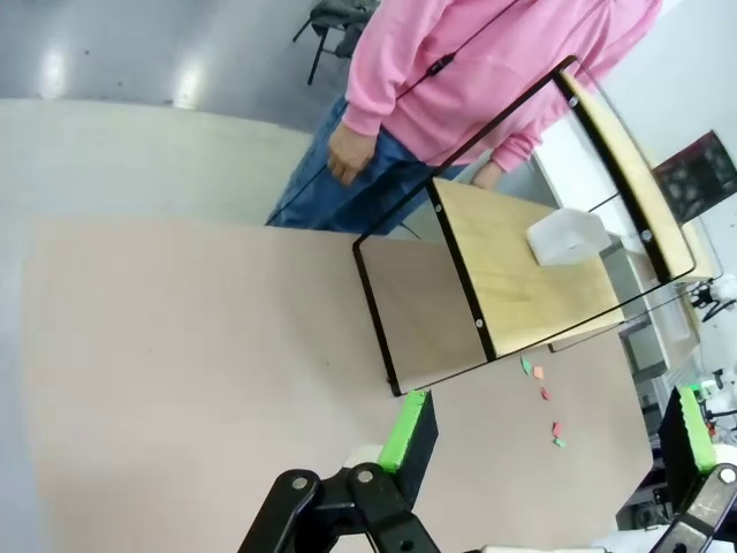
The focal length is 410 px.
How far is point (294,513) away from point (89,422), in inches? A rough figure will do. 12 in.
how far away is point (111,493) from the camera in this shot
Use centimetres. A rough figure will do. 26 cm.
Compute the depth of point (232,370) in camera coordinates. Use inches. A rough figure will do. 16 in.
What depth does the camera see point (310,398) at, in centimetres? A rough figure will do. 46 cm.
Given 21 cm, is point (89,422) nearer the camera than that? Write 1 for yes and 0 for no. 0
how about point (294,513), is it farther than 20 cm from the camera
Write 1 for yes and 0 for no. 0
